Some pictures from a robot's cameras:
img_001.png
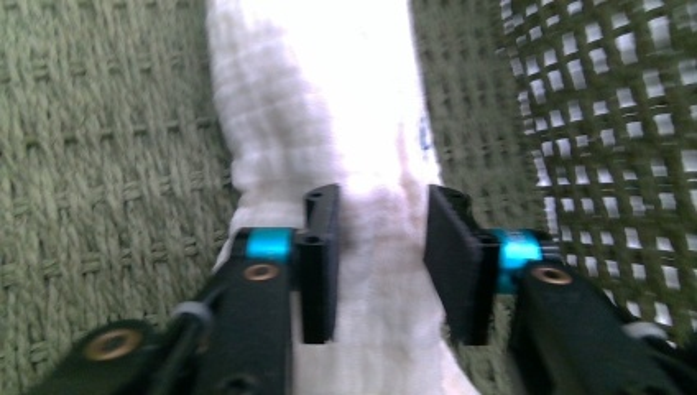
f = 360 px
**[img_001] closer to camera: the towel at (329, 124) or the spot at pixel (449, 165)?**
towel at (329, 124)

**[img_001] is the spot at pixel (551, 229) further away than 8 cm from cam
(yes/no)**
yes

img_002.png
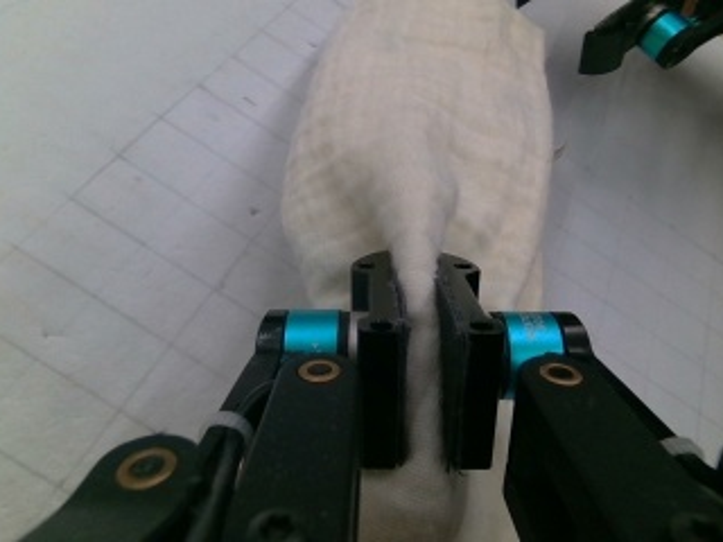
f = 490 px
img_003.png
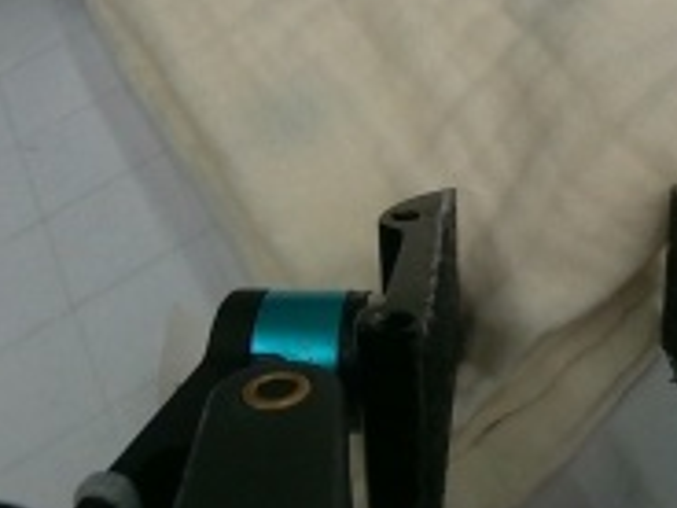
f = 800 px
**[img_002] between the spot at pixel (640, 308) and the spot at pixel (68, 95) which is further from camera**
spot at pixel (640, 308)

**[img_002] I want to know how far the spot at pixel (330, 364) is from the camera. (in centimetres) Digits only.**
7.1

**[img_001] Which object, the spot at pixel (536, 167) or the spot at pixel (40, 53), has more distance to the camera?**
spot at pixel (536, 167)

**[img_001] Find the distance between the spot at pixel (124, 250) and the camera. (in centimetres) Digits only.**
11.9

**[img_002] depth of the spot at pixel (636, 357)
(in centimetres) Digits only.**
18.6

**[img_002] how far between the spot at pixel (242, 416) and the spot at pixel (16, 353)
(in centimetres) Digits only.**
8.4

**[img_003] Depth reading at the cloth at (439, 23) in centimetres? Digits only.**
12.8

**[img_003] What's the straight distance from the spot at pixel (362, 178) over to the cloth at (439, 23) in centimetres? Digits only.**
3.1

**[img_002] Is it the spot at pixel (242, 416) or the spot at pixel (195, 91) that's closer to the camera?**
spot at pixel (242, 416)

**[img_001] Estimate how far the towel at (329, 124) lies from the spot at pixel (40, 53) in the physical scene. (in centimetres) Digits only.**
10.5

